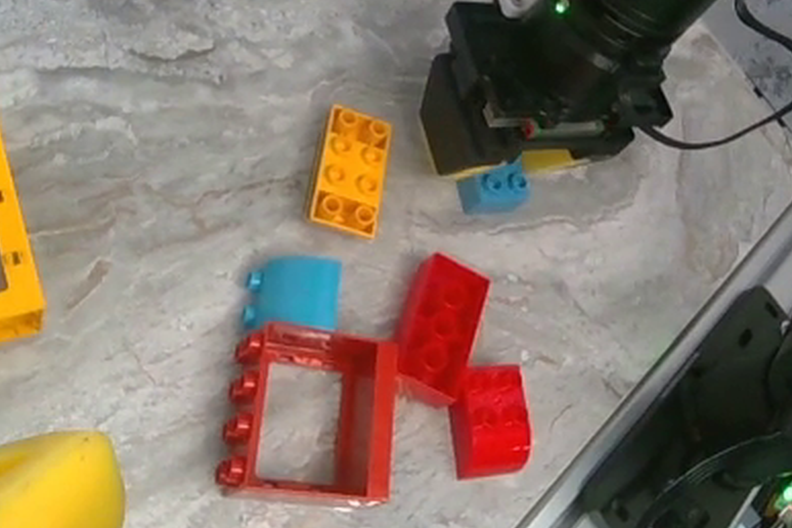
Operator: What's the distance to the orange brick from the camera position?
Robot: 0.377 metres.
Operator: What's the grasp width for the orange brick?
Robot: 0.033 metres.
